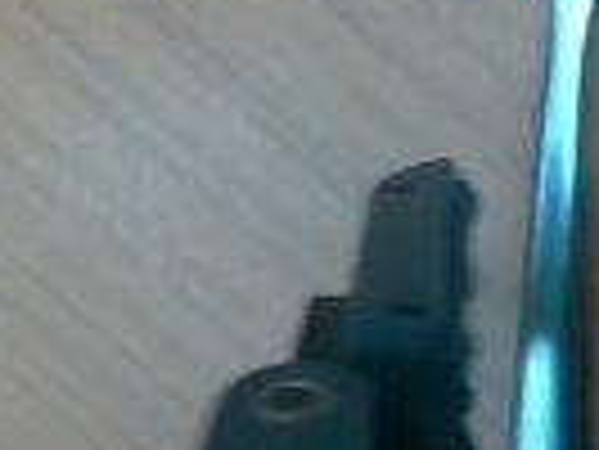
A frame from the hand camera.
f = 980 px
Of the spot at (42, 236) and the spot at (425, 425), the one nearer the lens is the spot at (425, 425).
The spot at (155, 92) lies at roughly 14.5 centimetres from the camera.
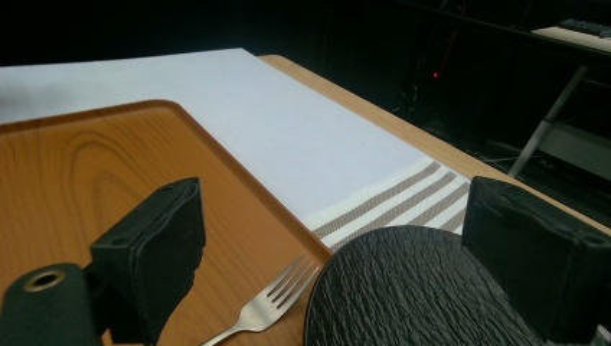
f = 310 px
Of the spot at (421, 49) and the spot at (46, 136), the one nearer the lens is the spot at (46, 136).
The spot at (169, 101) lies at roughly 43.0 centimetres from the camera.
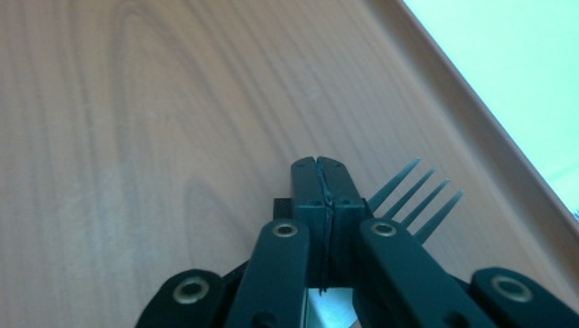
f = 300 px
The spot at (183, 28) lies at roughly 14.3 centimetres from the camera.
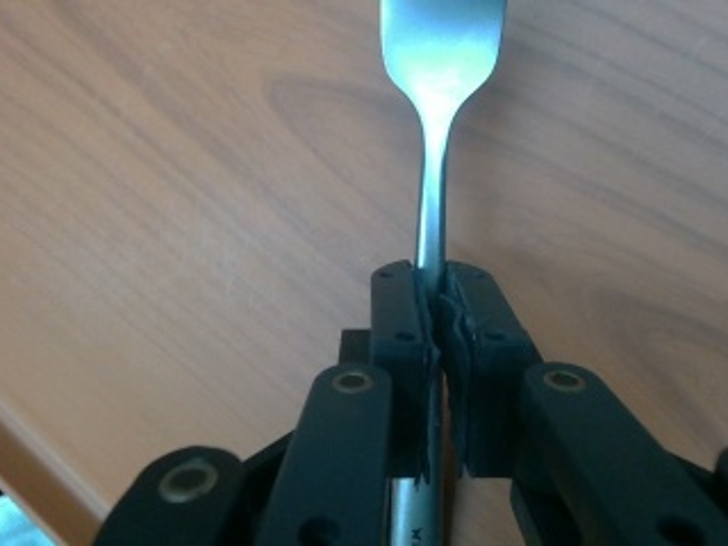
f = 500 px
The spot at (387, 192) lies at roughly 12.5 centimetres from the camera.
